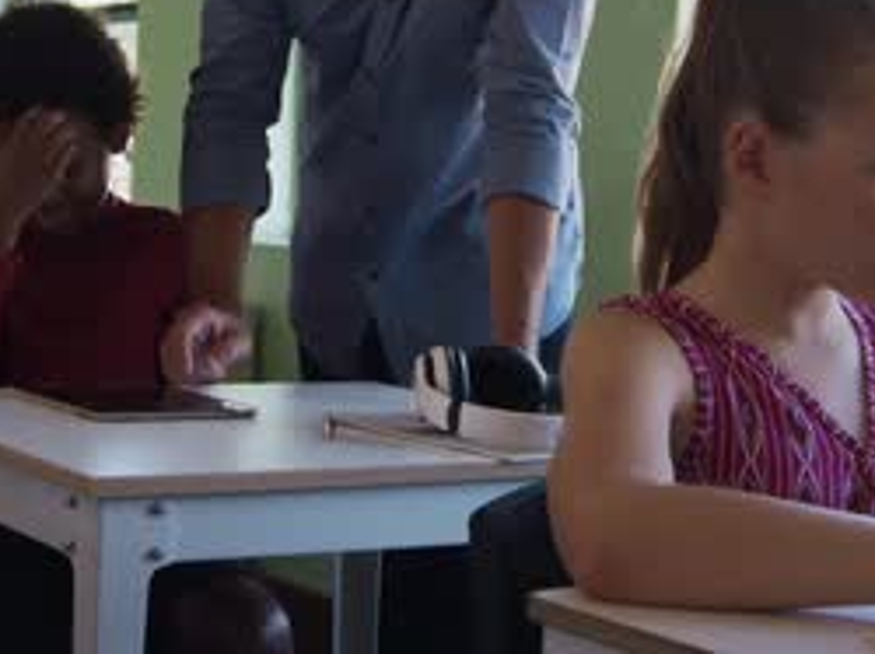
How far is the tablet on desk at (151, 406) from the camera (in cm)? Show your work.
Opposite edges: (18, 389), (255, 413)
Physical span ≈ 24.1 cm
Span in the image = sqrt((255 - 18)^2 + (413 - 389)^2) = 238 px
Focal length ≈ 2100 px
Depth = focal length * physical span / span in the image = 2100 * 24.1 / 238 = 212.6 cm
